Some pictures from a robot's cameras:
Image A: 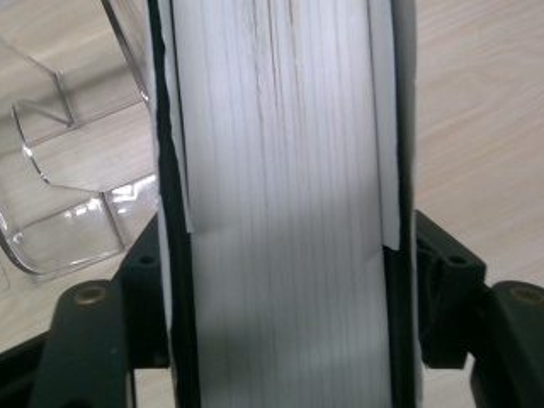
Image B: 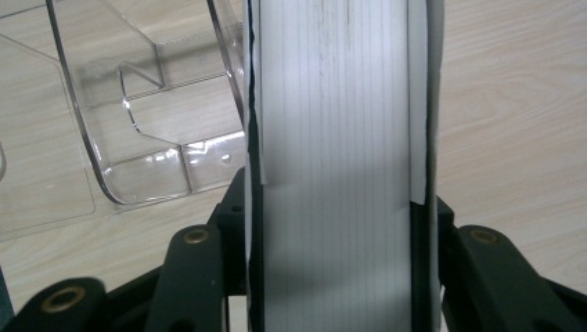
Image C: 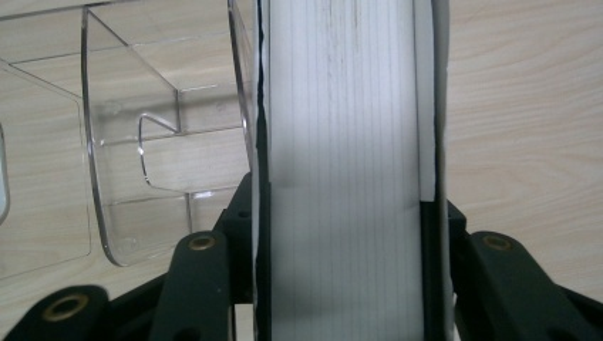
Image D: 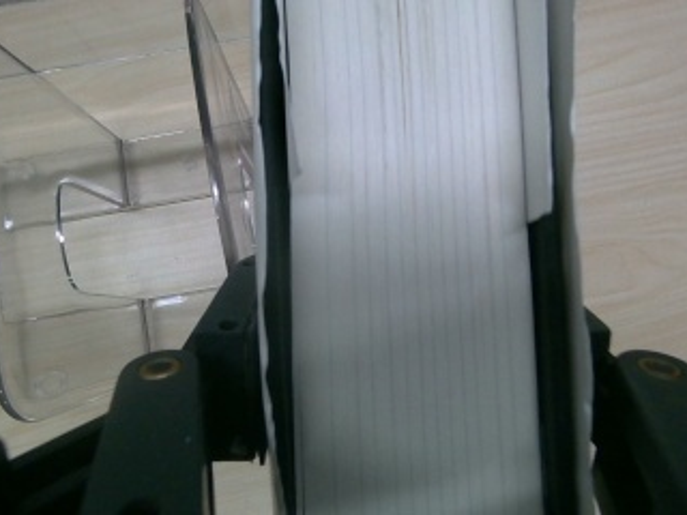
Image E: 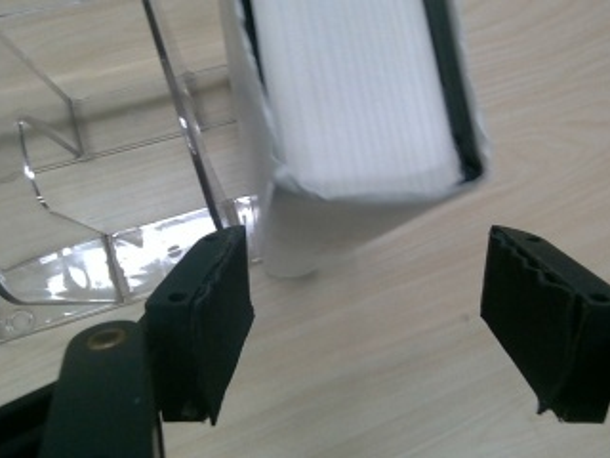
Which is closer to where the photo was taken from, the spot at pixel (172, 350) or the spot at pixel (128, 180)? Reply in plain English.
The spot at pixel (172, 350) is closer to the camera.
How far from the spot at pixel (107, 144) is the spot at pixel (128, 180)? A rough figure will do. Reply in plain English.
approx 3cm
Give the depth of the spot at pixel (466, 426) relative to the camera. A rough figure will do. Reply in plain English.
The spot at pixel (466, 426) sits about 28cm away.
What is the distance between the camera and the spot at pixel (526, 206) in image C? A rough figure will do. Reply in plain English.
28cm, roughly.
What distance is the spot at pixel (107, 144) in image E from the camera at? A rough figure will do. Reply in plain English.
Its depth is about 29cm.
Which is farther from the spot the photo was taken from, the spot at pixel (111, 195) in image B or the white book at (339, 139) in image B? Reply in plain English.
I'd go with the spot at pixel (111, 195) in image B.
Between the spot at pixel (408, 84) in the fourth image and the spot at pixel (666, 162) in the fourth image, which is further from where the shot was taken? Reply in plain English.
My answer is the spot at pixel (666, 162) in the fourth image.
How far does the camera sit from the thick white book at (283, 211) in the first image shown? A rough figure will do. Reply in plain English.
About 7cm.
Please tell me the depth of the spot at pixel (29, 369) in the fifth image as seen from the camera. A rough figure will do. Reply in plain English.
It's 26cm away.
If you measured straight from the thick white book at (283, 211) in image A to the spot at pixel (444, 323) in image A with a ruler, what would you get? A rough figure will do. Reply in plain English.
Best guess: 4cm.
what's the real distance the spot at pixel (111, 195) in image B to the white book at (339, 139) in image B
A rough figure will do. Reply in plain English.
Approximately 15cm.
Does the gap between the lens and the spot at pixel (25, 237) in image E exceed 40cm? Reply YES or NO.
NO
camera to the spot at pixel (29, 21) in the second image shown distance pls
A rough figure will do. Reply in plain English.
It's 28cm away.
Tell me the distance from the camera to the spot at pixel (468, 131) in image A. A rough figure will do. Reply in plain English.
Close to 28cm.
